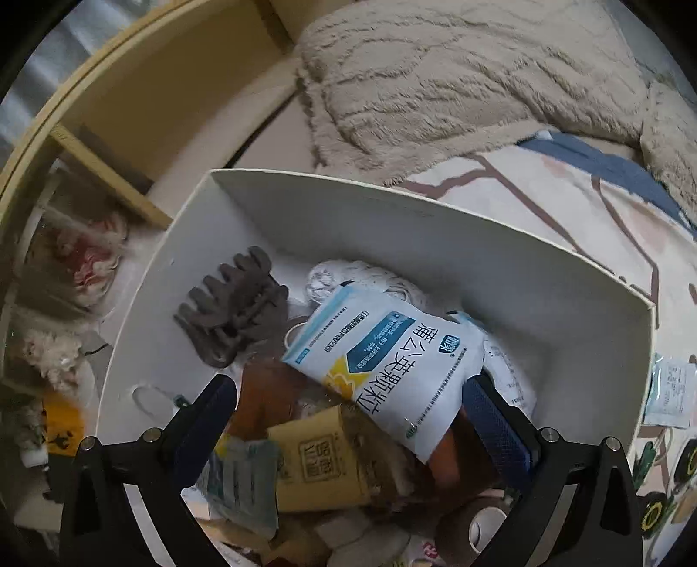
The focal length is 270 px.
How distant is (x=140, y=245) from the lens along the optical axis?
0.326 metres

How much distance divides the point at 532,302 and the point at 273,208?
0.544ft

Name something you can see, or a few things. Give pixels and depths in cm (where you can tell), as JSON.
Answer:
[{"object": "box", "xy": [523, 262], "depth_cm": 10.1}, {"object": "small pale packet", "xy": [669, 393]}, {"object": "tan carton", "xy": [318, 462], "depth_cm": 11.4}]

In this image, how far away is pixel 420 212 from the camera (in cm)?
10.9

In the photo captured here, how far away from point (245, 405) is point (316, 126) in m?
0.299

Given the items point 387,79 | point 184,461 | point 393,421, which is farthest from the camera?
point 387,79

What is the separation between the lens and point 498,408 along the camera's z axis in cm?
7.6

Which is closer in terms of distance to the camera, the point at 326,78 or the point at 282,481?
the point at 282,481

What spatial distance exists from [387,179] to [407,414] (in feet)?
0.686

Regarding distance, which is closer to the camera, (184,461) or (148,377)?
(184,461)

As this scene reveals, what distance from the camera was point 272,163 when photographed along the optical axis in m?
0.331

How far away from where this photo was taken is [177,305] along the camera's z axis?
15.4 cm

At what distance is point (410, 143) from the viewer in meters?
0.235

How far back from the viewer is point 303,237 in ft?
0.603

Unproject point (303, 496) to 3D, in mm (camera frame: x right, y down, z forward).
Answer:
(-24, 100, 109)

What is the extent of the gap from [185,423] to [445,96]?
31.6cm

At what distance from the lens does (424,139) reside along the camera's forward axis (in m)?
0.232

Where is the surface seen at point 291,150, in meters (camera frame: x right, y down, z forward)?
(-0.083, -0.210, 0.329)
